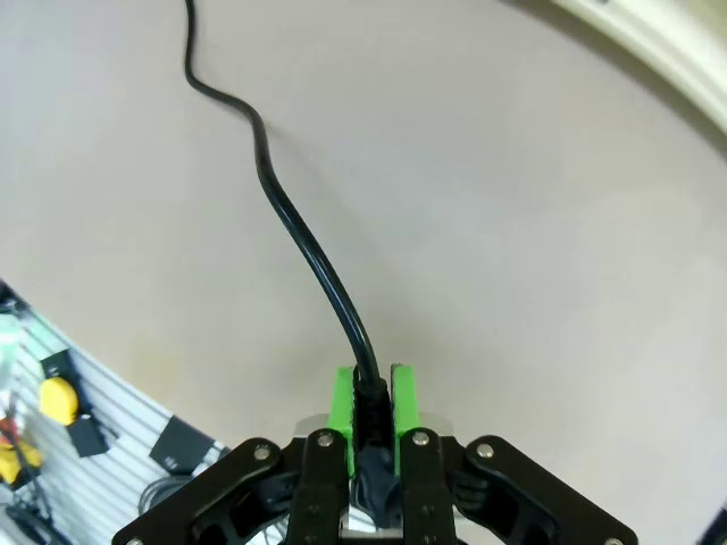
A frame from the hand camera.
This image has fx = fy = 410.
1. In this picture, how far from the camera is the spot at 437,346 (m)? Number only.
0.278
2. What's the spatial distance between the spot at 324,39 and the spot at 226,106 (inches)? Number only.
3.4
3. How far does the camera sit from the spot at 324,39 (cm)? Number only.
26.0
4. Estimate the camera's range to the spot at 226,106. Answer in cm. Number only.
26.8
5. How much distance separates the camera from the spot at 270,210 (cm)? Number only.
27.4
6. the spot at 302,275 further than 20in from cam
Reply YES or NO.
NO.
